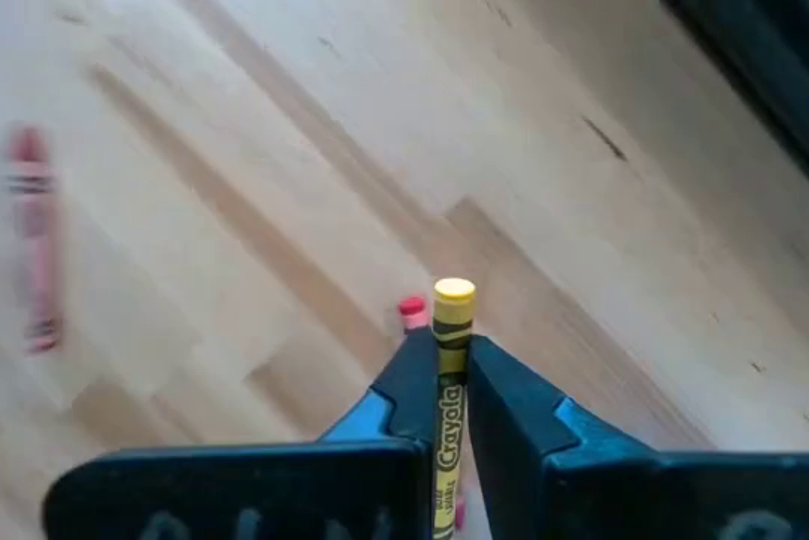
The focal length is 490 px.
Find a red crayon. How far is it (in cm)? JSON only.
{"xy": [29, 180], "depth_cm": 18.4}
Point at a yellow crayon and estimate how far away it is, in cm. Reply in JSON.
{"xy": [453, 323], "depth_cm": 10.4}
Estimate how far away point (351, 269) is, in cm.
16.4
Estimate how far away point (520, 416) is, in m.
0.069
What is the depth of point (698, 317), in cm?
14.2
